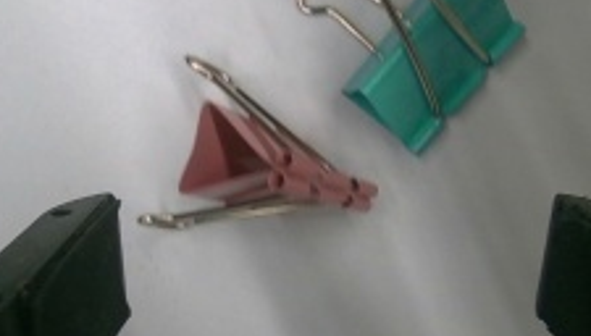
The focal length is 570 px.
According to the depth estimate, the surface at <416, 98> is 5.5 inches from the camera.
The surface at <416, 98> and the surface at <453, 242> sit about 1.6 inches from each other.
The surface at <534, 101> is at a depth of 6.0 inches.
